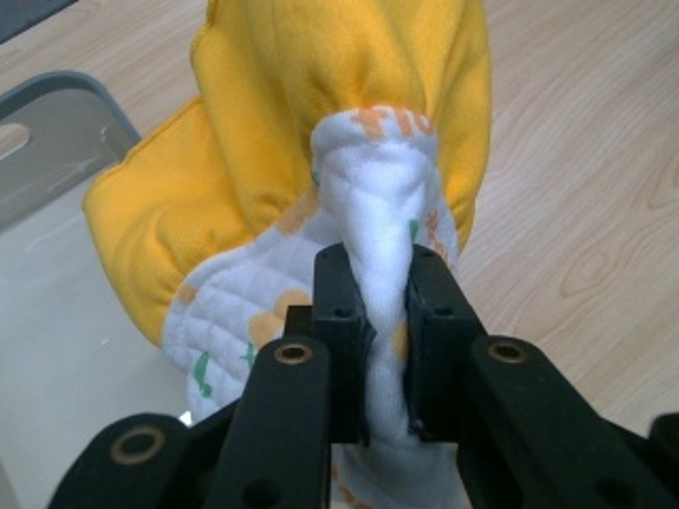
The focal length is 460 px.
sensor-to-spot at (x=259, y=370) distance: 6.7cm
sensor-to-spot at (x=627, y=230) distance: 32.7cm
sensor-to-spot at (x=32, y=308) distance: 31.1cm
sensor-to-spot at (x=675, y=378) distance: 29.2cm
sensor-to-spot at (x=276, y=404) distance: 6.1cm
